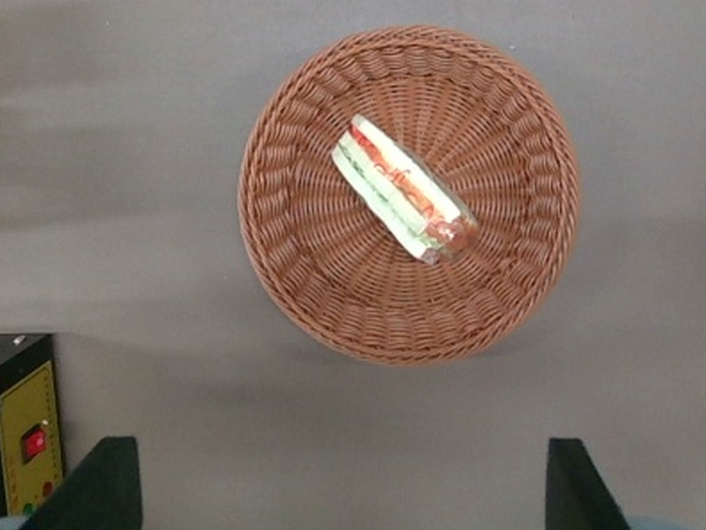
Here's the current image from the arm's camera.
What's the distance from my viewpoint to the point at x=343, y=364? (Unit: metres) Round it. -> around 0.66 metres
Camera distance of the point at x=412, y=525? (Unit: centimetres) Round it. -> around 69 centimetres
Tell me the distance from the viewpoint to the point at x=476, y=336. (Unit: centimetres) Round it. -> around 60 centimetres
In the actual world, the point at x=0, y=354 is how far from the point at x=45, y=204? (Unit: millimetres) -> around 136 millimetres
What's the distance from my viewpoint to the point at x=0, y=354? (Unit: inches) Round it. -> around 24 inches
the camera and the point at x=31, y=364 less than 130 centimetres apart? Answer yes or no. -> yes
